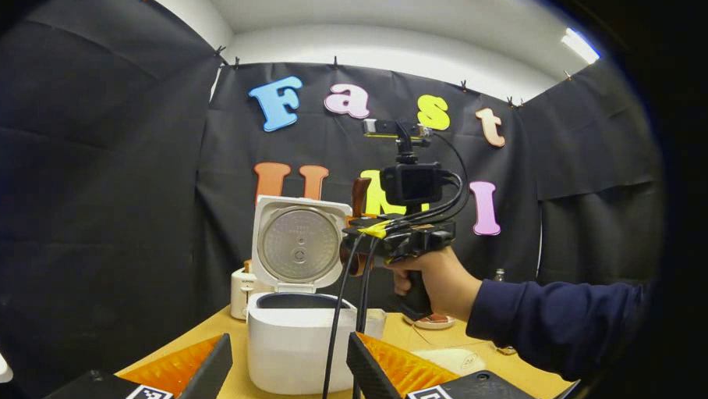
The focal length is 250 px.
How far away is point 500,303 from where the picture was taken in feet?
0.749

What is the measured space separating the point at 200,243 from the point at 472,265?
49.00 inches

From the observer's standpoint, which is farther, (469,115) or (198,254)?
(469,115)

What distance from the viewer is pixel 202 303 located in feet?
2.741

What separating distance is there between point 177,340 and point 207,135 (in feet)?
3.187

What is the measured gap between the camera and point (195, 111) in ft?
2.863

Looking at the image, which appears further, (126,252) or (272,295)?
(126,252)

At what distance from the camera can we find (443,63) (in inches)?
54.67

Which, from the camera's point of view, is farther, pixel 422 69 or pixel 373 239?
pixel 422 69

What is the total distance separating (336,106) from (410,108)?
1.276 ft

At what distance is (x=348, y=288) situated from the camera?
96.9 centimetres

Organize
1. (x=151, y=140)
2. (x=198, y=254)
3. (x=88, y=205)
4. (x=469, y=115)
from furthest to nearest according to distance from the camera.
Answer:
(x=469, y=115), (x=198, y=254), (x=151, y=140), (x=88, y=205)

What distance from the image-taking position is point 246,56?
3.767 ft

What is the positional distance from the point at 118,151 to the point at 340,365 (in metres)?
0.905

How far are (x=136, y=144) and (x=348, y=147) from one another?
0.883 meters

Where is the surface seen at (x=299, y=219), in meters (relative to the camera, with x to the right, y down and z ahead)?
(-0.124, 0.049, 0.550)

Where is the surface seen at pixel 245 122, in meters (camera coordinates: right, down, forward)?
(-0.489, -0.427, 1.048)

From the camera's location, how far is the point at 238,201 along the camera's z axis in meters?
0.958

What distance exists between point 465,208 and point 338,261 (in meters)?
0.811

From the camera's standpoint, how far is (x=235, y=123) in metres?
1.026

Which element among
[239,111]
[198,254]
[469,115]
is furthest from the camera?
[469,115]

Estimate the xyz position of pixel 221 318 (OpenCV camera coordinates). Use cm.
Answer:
(-37.0, 38.8, 56.0)

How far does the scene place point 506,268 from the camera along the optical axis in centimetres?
109.8
